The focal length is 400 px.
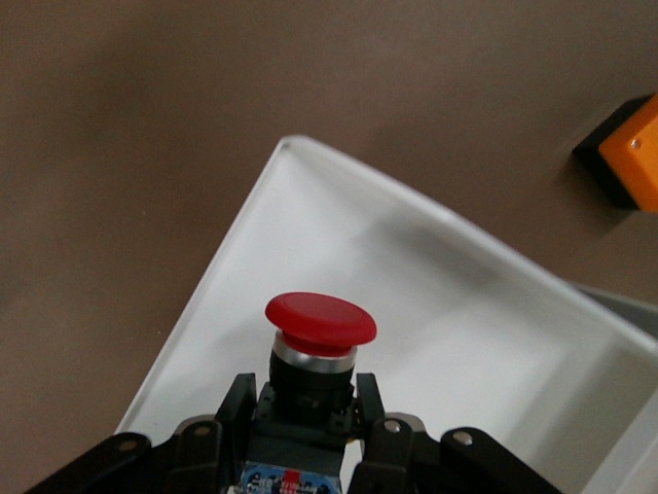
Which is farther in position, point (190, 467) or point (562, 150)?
point (562, 150)

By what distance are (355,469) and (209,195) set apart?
296mm

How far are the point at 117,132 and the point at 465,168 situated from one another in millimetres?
305

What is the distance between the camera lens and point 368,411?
0.419 ft

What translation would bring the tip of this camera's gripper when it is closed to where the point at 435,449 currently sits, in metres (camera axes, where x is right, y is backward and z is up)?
(0.040, 0.052, 0.003)

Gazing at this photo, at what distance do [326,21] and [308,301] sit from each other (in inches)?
11.23

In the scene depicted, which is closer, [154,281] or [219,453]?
[219,453]

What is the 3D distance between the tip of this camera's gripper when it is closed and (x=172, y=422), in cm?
10.6

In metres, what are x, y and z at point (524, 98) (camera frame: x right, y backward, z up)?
(0.176, -0.360, 0.137)

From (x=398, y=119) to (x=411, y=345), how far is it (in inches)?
8.14

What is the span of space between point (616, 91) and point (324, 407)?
0.41 metres

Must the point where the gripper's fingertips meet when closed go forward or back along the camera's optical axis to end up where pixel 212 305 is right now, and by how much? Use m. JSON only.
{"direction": "forward", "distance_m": 0.050}

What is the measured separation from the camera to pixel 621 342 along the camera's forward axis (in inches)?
10.50

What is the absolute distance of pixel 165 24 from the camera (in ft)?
1.05

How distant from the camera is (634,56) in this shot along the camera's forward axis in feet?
1.19

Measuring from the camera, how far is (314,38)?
335 millimetres

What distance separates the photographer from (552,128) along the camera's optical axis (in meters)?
0.37

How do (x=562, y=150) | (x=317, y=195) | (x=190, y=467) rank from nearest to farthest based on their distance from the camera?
(x=190, y=467) < (x=317, y=195) < (x=562, y=150)

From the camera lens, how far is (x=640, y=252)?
39.4 cm

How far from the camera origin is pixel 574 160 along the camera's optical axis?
1.220 ft

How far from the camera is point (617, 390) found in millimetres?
269

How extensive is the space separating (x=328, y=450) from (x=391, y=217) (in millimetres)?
130

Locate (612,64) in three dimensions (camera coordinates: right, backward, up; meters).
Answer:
(0.259, -0.363, 0.170)

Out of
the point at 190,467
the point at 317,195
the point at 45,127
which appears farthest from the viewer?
the point at 45,127

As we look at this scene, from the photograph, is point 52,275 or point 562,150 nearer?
point 52,275

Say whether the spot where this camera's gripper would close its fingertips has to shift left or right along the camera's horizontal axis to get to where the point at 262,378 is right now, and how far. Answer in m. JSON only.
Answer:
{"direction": "left", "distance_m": 0.029}

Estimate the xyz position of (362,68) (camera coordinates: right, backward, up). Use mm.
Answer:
(27, -343, 156)
